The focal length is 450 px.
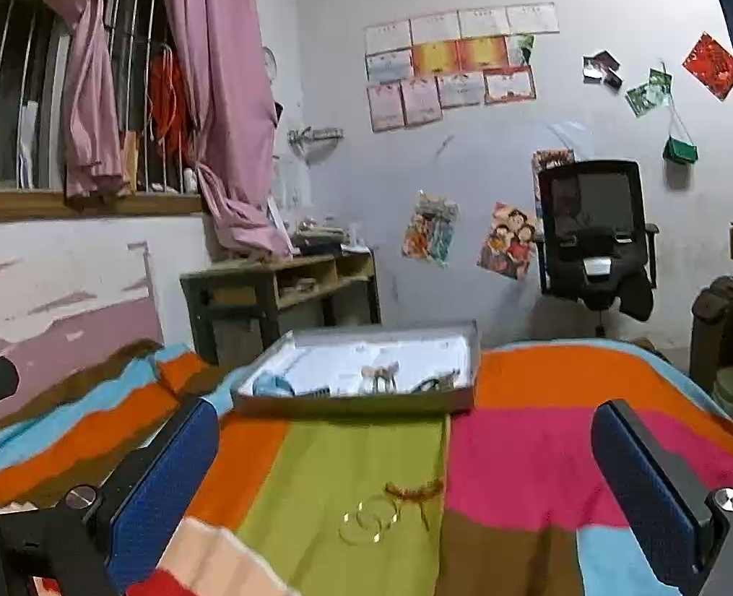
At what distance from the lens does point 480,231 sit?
7.772ft

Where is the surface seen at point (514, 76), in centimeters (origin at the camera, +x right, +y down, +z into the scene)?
(81.3, -123.7, 216.4)

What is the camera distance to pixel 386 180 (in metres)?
2.493

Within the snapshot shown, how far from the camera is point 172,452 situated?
90mm

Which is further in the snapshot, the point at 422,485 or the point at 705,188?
the point at 705,188

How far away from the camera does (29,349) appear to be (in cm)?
91.8

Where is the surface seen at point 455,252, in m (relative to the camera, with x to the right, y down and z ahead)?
(0.492, -0.252, 2.430)

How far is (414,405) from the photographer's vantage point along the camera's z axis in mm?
546

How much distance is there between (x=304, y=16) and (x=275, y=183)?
4.120 feet

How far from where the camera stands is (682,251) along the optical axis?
6.579ft

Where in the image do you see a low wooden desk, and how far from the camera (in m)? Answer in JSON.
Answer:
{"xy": [283, 287], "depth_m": 1.606}

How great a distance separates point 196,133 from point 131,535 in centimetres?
188.1

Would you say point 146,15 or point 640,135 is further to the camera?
point 640,135

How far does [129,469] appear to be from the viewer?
0.080 meters

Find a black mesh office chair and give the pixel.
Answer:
(597, 229)

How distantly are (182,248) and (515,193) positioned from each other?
170.4 cm

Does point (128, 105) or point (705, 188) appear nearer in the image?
point (128, 105)

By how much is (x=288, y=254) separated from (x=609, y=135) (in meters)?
1.801

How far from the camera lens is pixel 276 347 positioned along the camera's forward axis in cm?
79.0
